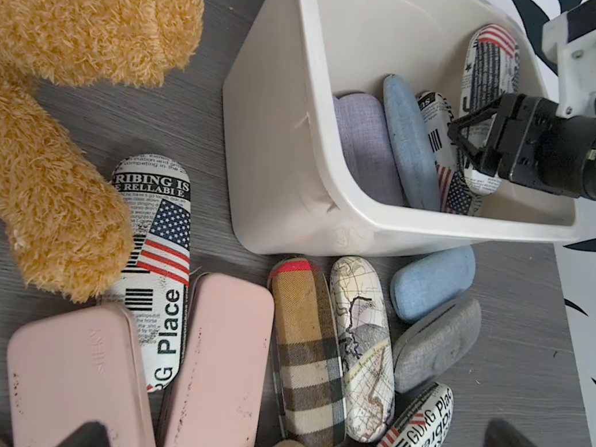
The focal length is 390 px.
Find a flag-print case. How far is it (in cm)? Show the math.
Position in the image: (159, 265)
Opposite edges: (149, 154), (149, 393)
Apparent size = 393 − 154 = 239 px
Actual size ≈ 16.4 cm
Depth = focal length × actual size / apparent size = 390 × 16.4 / 239 = 26.8 cm
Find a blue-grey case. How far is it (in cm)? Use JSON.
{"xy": [409, 146], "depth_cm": 37.6}
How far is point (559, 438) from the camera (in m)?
0.571
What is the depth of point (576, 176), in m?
0.290
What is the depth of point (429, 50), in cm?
42.5
